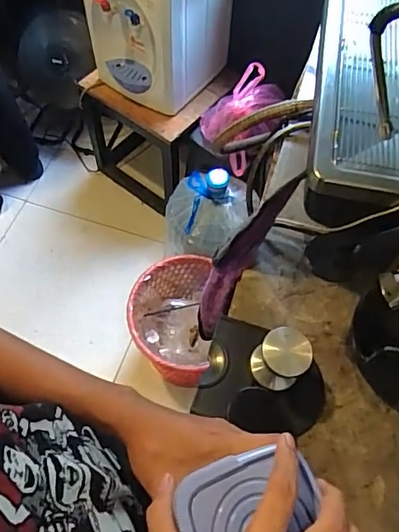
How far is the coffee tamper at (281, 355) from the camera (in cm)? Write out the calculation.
Edge pixels: (302, 333), (260, 386)
True size ~ 7.5 cm
Size in pixels = sqrt((302 - 260)**2 + (386 - 333)**2) = 68 px
Focal length ~ 480 px
Depth = focal length * true size / size in pixels = 480 * 7.5 / 68 = 52.9 cm
